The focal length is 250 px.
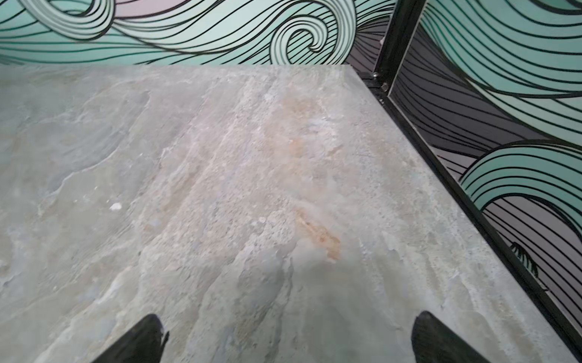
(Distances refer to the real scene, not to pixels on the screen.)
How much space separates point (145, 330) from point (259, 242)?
115 mm

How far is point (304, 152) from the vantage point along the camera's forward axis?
0.913 ft

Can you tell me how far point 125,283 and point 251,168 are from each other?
0.442ft

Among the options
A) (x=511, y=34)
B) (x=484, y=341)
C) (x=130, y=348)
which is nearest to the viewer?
(x=130, y=348)

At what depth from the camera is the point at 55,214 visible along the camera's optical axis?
19.0cm

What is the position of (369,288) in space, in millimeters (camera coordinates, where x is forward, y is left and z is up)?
(190, -58, -74)

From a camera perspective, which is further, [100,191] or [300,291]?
[100,191]

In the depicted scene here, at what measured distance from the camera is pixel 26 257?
167 millimetres

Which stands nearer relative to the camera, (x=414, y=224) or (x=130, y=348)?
(x=130, y=348)

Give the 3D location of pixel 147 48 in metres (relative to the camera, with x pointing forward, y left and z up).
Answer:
(0.372, 0.216, 0.187)

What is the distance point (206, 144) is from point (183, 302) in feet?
0.496

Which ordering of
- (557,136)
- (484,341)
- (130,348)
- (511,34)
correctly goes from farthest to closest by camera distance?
1. (511,34)
2. (557,136)
3. (484,341)
4. (130,348)

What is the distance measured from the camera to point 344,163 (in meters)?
0.276

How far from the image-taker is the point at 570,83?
0.229m

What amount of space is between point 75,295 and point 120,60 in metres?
0.343

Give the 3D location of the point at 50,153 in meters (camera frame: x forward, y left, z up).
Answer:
(0.229, 0.226, 0.025)

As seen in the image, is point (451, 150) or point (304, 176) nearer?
point (304, 176)

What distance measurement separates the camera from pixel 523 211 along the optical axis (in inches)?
10.56

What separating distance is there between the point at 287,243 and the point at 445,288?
0.125 metres

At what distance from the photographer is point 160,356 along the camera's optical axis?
96 millimetres

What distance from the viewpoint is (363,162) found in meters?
0.282

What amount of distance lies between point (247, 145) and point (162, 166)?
0.281 ft

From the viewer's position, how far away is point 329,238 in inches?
8.30
